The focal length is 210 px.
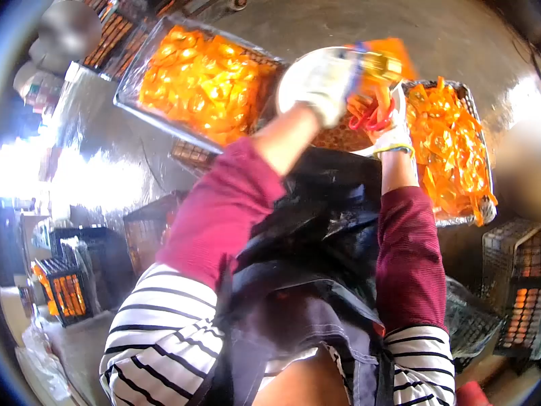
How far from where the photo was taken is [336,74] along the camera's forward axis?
0.234m

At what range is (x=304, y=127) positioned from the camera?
254 mm

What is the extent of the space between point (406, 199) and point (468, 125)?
475 mm

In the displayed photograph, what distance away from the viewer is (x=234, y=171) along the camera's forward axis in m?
0.245

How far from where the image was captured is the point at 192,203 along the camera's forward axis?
231mm

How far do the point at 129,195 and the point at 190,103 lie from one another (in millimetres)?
986

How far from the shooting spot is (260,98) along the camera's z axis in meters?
0.562

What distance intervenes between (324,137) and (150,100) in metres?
0.587

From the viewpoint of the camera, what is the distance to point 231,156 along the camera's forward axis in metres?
0.241

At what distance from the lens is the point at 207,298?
0.174 meters

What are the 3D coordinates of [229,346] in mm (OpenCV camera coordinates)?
(-37, 126, 149)

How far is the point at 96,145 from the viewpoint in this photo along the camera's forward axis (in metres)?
1.371

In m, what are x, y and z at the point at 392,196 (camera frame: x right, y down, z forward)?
(0.178, -0.008, 0.268)

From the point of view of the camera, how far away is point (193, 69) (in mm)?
489

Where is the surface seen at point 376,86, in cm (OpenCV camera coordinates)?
(20.0, -22.2, 31.6)

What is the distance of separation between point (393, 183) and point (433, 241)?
11.3cm
